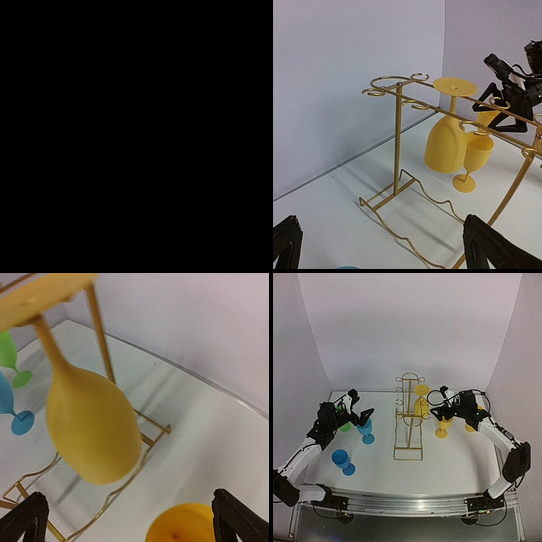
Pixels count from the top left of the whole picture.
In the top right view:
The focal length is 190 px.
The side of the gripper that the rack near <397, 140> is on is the right.
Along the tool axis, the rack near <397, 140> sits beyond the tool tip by 27.4 centimeters.
